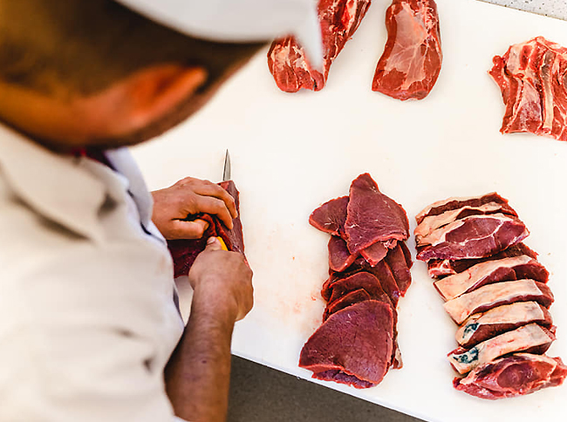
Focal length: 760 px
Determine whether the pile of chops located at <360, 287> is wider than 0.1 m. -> Yep.
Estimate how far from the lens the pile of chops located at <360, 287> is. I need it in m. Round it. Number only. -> 1.19
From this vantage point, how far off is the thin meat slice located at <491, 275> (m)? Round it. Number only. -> 1.19
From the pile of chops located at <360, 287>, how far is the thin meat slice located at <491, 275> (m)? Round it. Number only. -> 0.21
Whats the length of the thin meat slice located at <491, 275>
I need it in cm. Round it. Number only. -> 17
